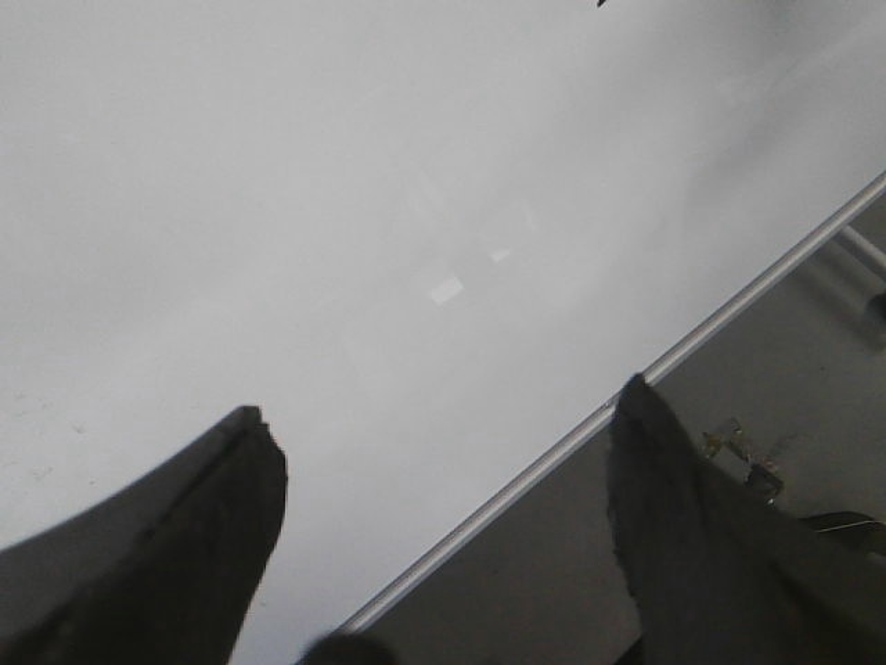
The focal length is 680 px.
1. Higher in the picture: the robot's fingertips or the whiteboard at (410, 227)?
In the picture, the whiteboard at (410, 227) appears higher than the robot's fingertips.
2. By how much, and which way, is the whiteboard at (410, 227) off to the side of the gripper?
Should be 13 mm left.
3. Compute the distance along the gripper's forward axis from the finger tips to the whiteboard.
230 mm along the approach axis.
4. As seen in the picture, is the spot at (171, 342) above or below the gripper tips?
In the picture, the spot at (171, 342) is above the gripper tips.
